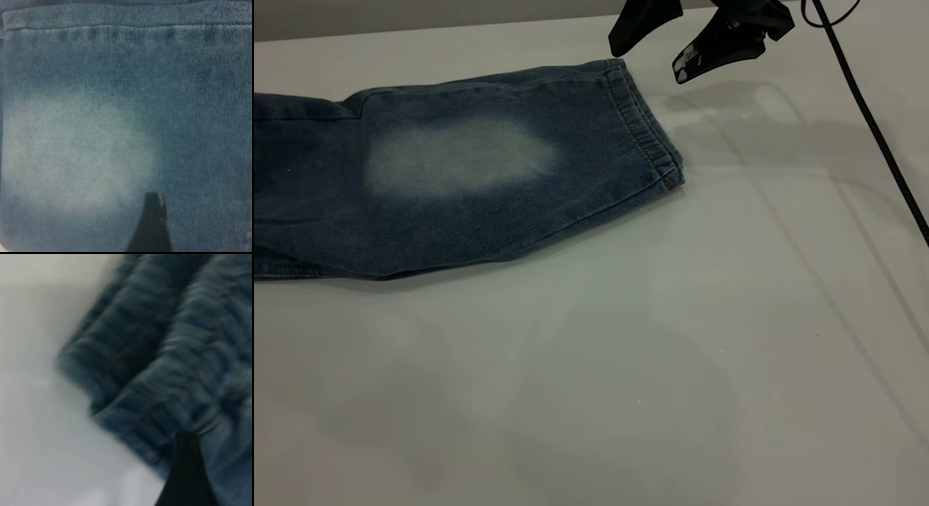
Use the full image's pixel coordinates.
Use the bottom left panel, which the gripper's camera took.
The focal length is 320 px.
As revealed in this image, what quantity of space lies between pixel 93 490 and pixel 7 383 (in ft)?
0.301

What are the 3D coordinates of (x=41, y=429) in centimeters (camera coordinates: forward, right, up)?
(21.1, -5.4, -3.2)

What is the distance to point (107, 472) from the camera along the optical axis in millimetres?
226

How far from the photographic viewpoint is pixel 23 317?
0.669 feet

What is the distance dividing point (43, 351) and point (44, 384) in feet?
0.069

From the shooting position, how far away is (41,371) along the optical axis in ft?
0.684

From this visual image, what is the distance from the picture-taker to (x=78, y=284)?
212 millimetres

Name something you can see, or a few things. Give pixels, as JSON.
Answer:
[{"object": "ruched waistband", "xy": [180, 375]}]

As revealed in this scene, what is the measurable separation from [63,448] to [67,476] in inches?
0.75

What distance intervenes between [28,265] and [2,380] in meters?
0.072

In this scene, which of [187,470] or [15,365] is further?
[15,365]

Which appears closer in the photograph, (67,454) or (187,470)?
(187,470)

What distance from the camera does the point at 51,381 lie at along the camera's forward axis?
0.692ft

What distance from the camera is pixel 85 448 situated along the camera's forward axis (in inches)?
8.66

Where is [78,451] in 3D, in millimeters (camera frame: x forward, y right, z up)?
(219, -32, -48)

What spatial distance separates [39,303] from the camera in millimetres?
205

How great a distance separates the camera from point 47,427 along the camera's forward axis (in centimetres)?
21.2

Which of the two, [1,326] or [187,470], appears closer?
[187,470]
